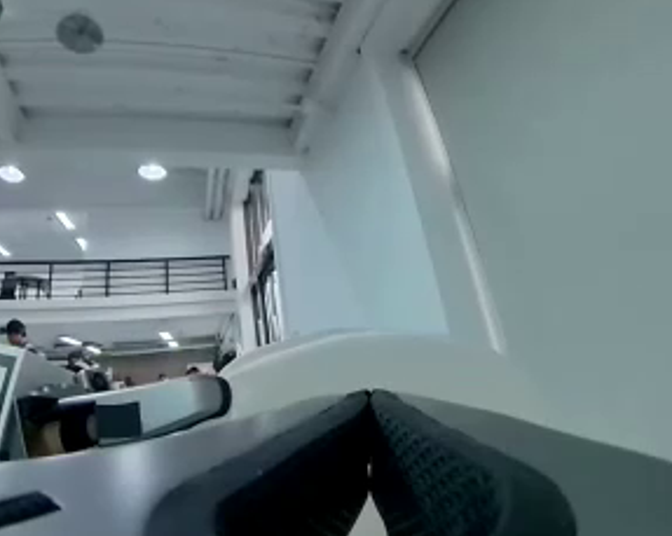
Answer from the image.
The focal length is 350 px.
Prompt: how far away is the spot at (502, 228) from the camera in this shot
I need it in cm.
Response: about 115.5 cm

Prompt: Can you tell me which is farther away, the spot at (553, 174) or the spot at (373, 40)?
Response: the spot at (373, 40)

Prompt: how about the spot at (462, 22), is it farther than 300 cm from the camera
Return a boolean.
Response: false

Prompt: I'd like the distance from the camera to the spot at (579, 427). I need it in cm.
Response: about 89.6 cm

